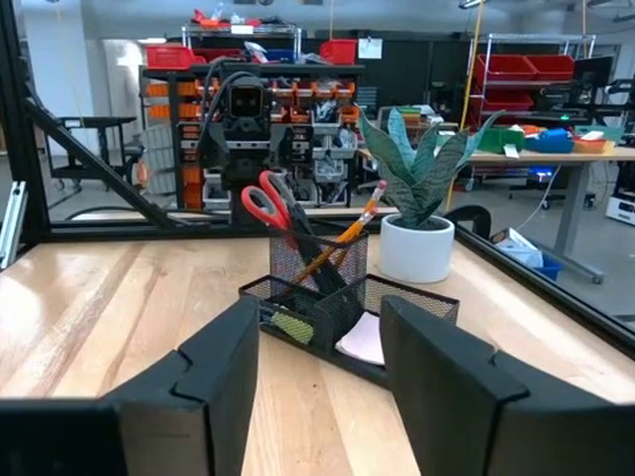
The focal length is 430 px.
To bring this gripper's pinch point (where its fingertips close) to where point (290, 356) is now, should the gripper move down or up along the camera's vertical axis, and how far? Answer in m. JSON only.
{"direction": "down", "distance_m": 0.097}

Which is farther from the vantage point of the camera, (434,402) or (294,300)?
(294,300)

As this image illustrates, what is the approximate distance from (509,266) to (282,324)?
1.197ft

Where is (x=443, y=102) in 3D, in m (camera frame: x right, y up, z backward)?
(1.283, 1.390, -4.524)

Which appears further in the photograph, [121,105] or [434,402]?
[121,105]

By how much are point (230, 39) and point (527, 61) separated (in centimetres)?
287.3

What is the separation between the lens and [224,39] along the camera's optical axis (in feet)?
11.50

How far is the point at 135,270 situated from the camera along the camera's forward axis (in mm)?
600

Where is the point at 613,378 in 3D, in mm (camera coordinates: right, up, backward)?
(264, -127, -407)

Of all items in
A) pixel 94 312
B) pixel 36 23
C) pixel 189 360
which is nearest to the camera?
pixel 189 360

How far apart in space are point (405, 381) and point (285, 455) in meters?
0.25

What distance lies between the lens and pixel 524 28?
4.88 m

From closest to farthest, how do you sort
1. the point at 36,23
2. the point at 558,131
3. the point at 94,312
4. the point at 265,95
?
the point at 94,312
the point at 265,95
the point at 558,131
the point at 36,23

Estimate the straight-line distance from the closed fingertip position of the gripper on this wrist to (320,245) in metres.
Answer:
0.34

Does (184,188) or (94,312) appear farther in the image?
(184,188)

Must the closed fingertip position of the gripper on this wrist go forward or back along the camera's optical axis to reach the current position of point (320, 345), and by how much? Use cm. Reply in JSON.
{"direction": "forward", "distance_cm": 30.8}

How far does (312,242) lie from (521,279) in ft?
1.06

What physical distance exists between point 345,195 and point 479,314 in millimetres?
1955

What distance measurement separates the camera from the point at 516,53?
15.537ft

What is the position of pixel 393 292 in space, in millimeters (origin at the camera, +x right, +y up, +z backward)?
(80, -59, -466)

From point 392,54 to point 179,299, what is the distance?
179.29 inches

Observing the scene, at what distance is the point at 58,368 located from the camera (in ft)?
1.24

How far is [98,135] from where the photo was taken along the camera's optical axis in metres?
4.48

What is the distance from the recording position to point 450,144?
1.657ft

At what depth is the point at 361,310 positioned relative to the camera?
0.48 metres

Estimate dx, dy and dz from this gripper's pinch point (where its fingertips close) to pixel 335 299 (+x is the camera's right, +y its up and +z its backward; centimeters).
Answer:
(1.7, -4.2, -32.0)

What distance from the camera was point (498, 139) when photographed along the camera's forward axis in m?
2.47
